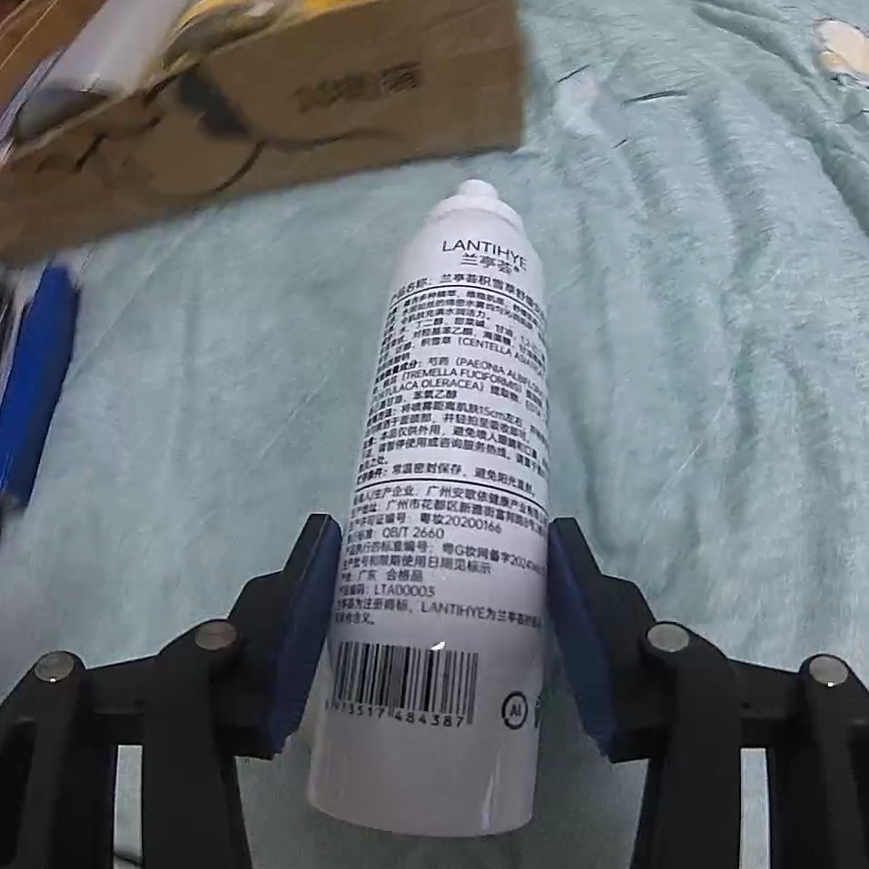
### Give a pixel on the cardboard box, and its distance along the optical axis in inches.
(219,114), 7 inches

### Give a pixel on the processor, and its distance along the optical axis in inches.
I can't answer that: there isn't a processor in the photo.

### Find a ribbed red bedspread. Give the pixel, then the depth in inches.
I don't see the ribbed red bedspread anywhere in the frame.

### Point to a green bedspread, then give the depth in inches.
(800,341), 6 inches

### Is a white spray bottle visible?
yep

